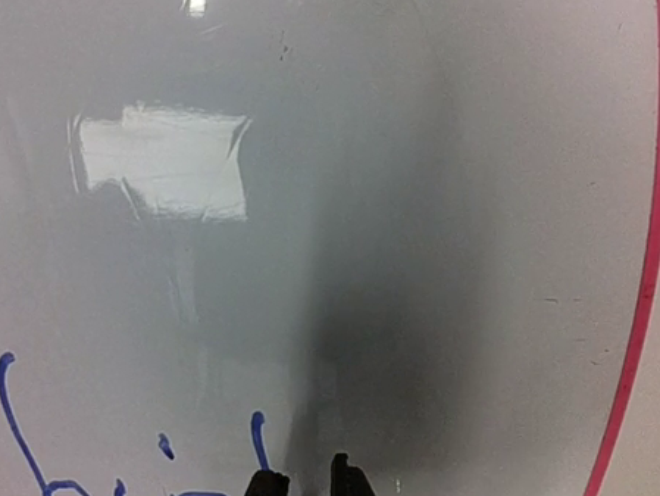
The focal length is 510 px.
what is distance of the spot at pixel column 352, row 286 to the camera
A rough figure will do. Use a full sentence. The estimated depth of the spot at pixel column 352, row 286 from the camera is 12 centimeters.
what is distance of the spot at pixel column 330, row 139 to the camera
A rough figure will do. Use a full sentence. The estimated depth of the spot at pixel column 330, row 139 from the camera is 11 centimeters.
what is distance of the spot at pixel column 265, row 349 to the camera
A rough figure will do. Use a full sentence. The estimated depth of the spot at pixel column 265, row 349 from the camera is 13 centimeters.
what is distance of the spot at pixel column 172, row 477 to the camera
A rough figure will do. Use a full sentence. The estimated depth of the spot at pixel column 172, row 477 from the camera is 14 centimeters.
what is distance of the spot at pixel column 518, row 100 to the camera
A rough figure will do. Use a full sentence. The estimated depth of the spot at pixel column 518, row 100 from the camera is 11 centimeters.
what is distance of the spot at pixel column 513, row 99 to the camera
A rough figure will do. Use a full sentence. The estimated depth of the spot at pixel column 513, row 99 from the camera is 11 centimeters.
